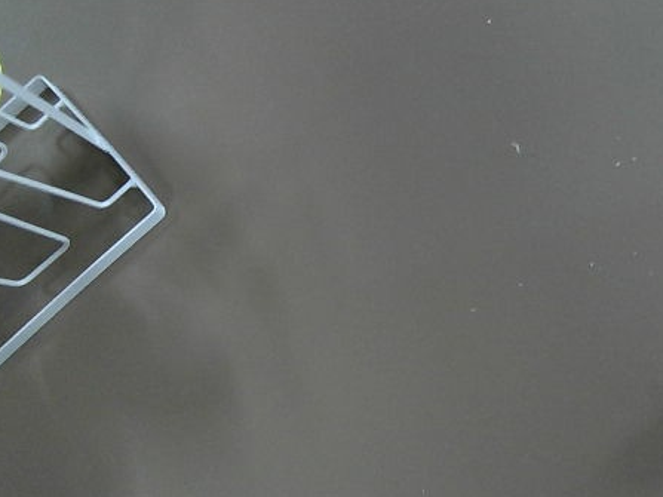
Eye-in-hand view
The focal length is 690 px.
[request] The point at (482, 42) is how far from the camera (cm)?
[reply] 43.2
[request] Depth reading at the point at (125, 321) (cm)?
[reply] 44.3
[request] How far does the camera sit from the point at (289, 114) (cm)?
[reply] 44.8
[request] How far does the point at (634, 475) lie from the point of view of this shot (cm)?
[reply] 36.8
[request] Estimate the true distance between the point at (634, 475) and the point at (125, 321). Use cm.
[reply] 31.5
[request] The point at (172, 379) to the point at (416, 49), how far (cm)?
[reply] 25.7
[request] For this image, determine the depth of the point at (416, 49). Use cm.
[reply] 43.9
